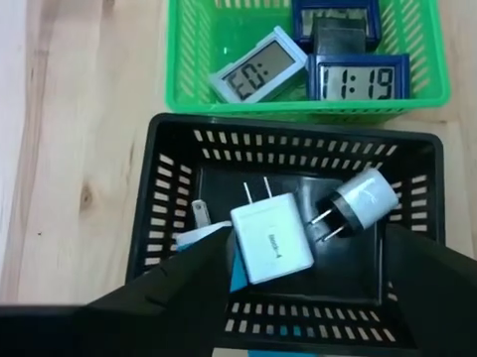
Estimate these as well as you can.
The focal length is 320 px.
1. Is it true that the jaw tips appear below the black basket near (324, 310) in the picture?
No
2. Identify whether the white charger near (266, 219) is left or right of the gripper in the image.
Left
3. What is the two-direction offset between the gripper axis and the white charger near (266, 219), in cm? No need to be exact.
Left 2 cm, down 3 cm
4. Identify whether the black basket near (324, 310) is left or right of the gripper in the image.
Right
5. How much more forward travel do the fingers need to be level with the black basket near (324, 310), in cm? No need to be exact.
6 cm
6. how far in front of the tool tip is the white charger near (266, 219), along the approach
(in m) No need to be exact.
0.07 m
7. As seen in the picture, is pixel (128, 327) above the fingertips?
No
